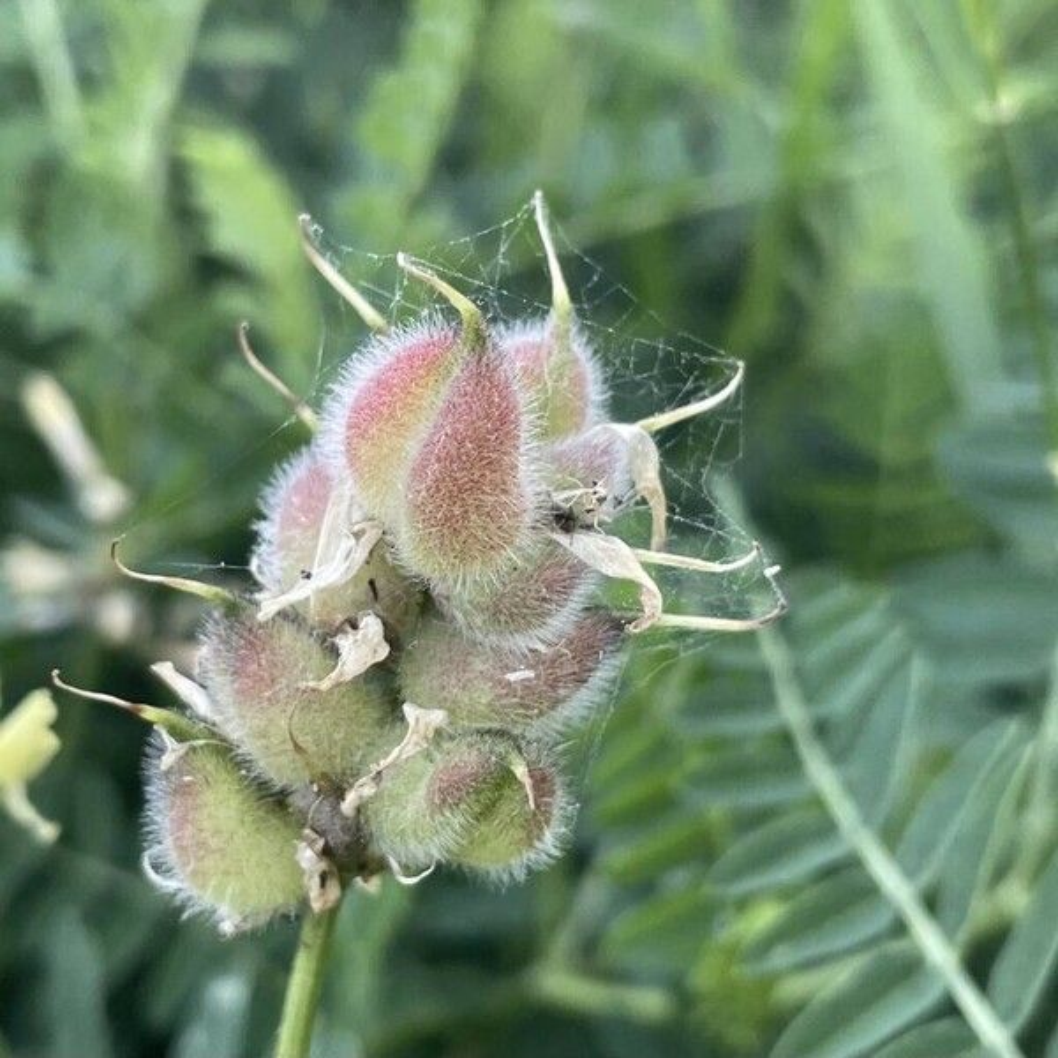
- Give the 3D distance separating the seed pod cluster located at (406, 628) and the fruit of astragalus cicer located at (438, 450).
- 9mm
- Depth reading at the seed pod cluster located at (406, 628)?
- 128mm
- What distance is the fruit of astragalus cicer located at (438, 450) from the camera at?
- 127mm
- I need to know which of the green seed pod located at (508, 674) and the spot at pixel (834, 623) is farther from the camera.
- The spot at pixel (834, 623)
